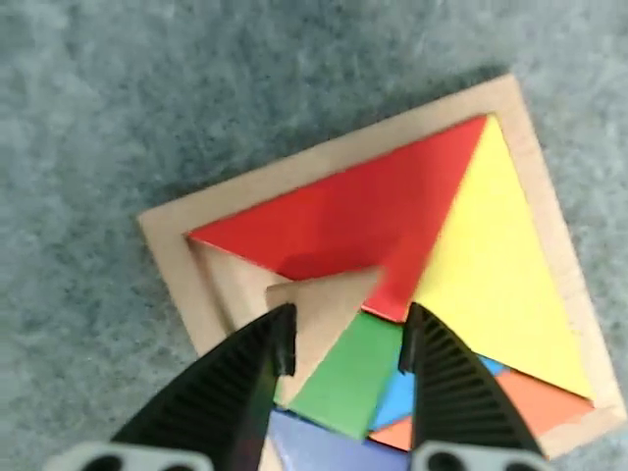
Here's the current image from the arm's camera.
Quick one: depth of the tray at (170, 256)?
Answer: ~12.8 cm
Quick one: depth of pixel (486, 253)?
Answer: ~13.8 cm
Quick one: depth of pixel (29, 152)?
Answer: ~12.9 cm
Quick one: depth of pixel (442, 356)?
Answer: ~10.2 cm
Quick one: depth of pixel (158, 328)?
Answer: ~13.8 cm
Quick one: depth of pixel (498, 71)?
Answer: ~14.3 cm
